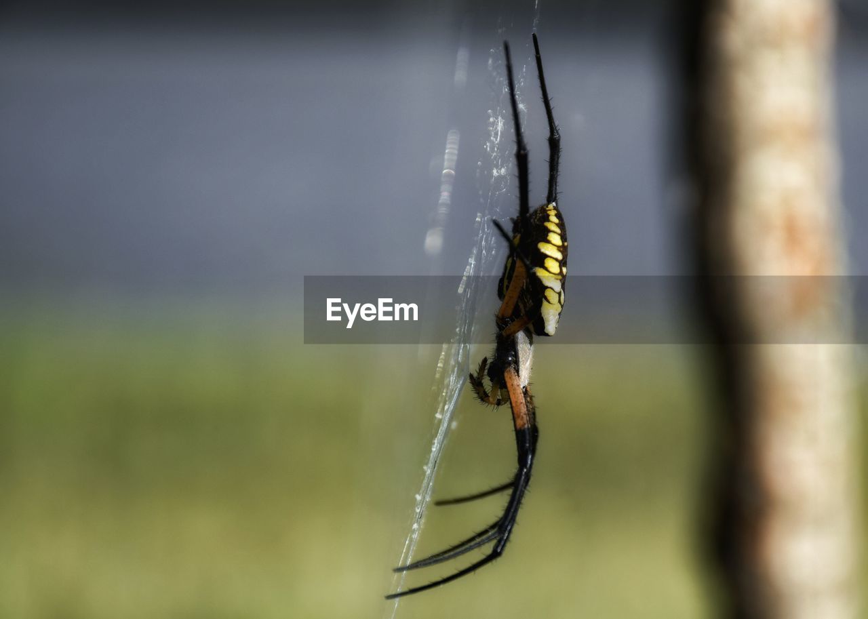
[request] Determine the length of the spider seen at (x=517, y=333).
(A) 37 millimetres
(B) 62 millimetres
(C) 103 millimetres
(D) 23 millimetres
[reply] B
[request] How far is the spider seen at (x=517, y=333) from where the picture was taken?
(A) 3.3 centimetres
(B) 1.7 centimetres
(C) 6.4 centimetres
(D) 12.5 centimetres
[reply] D
